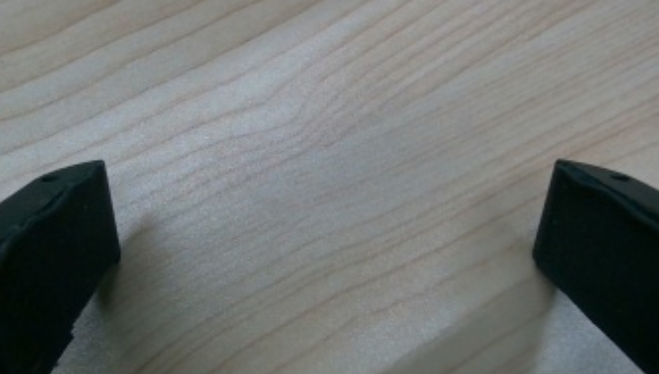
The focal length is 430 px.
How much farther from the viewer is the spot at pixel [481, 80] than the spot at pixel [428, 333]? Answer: 2.6 cm.
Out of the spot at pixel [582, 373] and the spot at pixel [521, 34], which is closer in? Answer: The spot at pixel [582, 373].
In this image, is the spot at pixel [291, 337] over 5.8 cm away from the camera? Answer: Yep.
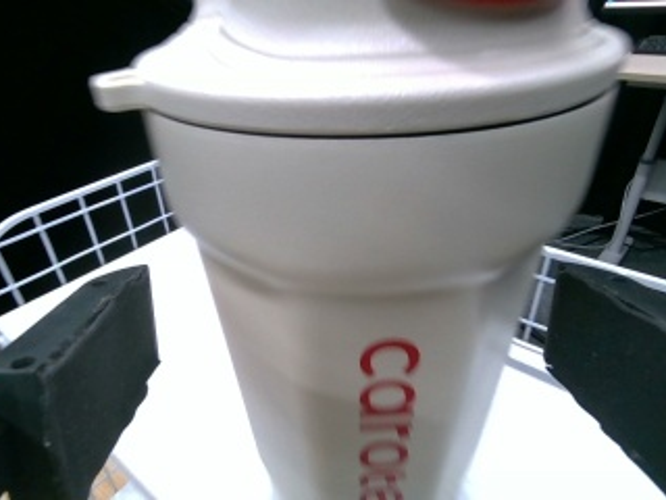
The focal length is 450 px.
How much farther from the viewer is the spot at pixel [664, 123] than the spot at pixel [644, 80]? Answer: 33.2 cm.
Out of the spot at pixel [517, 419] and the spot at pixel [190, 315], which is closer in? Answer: The spot at pixel [517, 419].
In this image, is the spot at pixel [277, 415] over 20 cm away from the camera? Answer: Nope.
